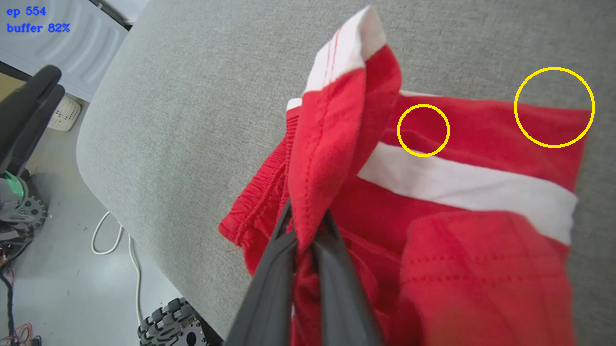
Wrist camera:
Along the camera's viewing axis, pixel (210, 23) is 27.8 centimeters out.
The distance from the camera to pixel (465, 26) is 15.6 centimeters.
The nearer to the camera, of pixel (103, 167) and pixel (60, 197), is pixel (103, 167).
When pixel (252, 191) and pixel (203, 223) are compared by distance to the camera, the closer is pixel (252, 191).
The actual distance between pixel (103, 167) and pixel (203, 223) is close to 21.3 centimeters.
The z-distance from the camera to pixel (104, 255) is 77.9 centimeters.
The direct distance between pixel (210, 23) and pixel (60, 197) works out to 131.3 centimeters.
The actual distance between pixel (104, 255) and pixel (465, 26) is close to 107.5 centimeters.
